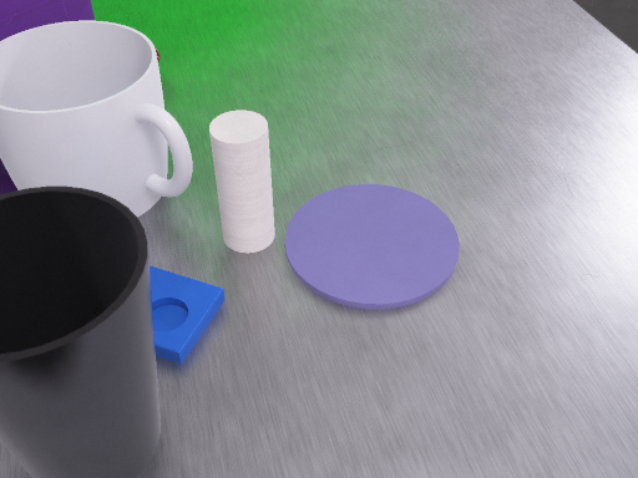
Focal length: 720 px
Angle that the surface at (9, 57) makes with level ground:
90 deg
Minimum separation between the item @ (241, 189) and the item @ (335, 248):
6mm
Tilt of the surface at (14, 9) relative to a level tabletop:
90 deg
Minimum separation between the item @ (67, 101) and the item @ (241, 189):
15mm
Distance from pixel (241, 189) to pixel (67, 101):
153mm
